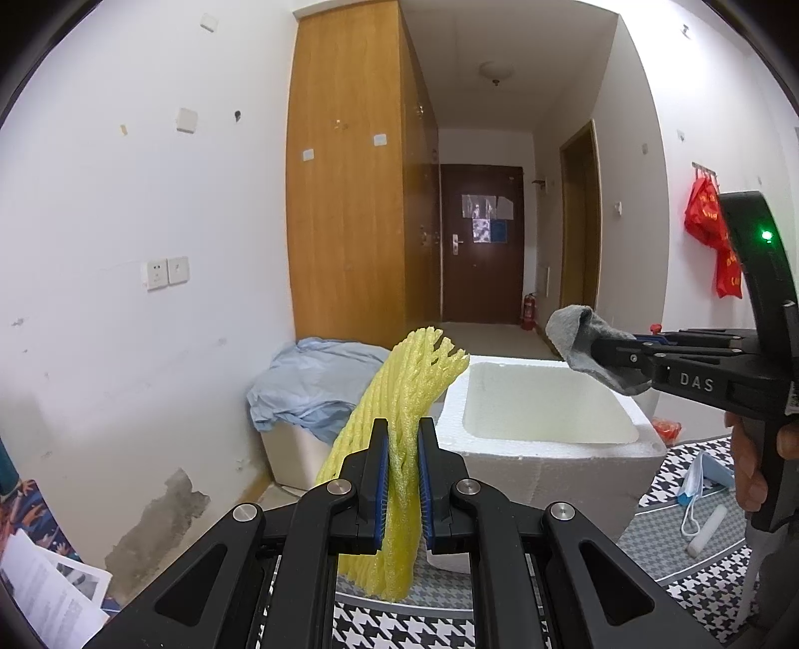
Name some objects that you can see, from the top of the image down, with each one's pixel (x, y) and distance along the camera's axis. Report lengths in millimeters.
brown door: [581, 195]; 2170 mm
brown door: [483, 210]; 3428 mm
wooden wardrobe: [363, 228]; 1320 mm
white wall socket: [178, 268]; 761 mm
white wall socket: [154, 272]; 668 mm
red fire extinguisher: [529, 309]; 3523 mm
light blue cloth: [314, 384]; 1172 mm
white styrofoam box: [542, 433]; 326 mm
white styrofoam box: [295, 456]; 1164 mm

